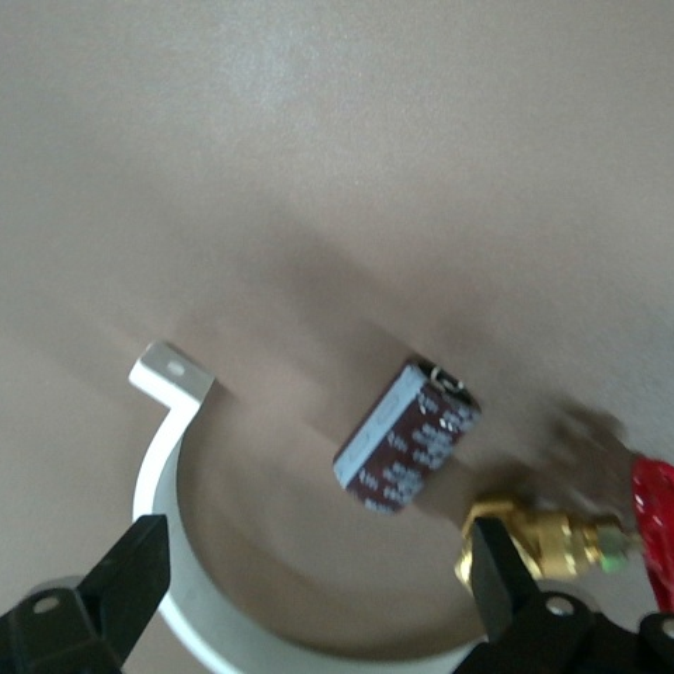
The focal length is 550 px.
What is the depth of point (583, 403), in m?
0.190
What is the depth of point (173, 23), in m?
0.170
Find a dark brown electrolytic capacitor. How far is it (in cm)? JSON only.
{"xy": [426, 410], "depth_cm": 16.9}
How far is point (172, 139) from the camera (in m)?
0.179
